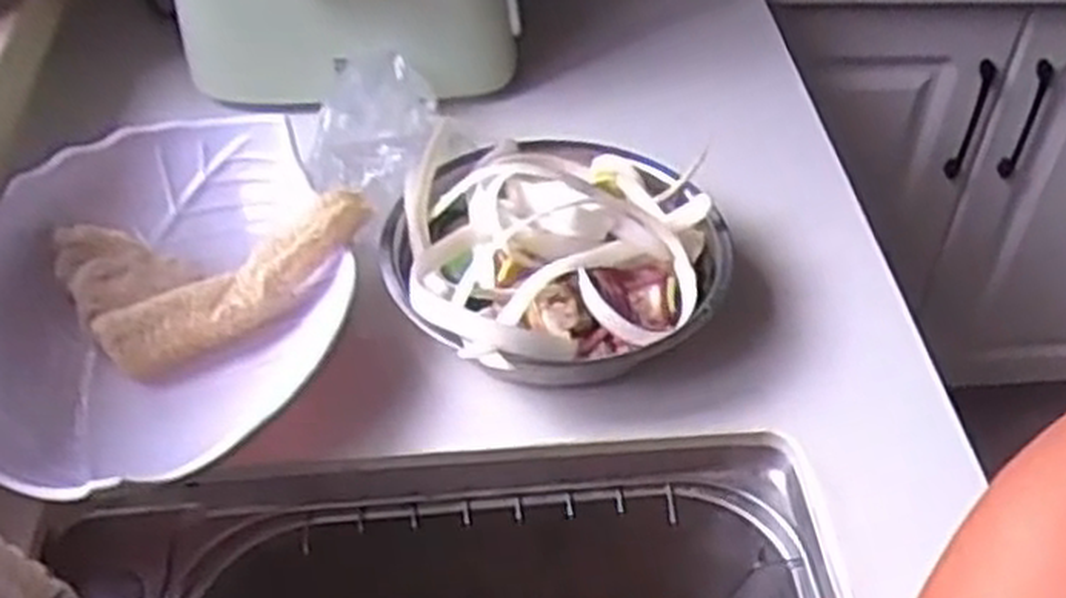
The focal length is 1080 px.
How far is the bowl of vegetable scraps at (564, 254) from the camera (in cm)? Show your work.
Endpoints: (381, 251), (732, 251)
Real size ≈ 21.3 cm
Apparent size = 732 - 381 = 351 px
Distance from the camera = focal length × real size / apparent size = 1080 × 21.3 / 351 = 65.5 cm
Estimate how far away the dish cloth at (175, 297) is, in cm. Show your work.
Endpoints: (54, 262), (368, 219)
Real size ≈ 18.8 cm
Apparent size = √((368 - 54)² + (262 - 219)²) = 317 px
Distance from the camera = focal length × real size / apparent size = 1080 × 18.8 / 317 = 64.1 cm
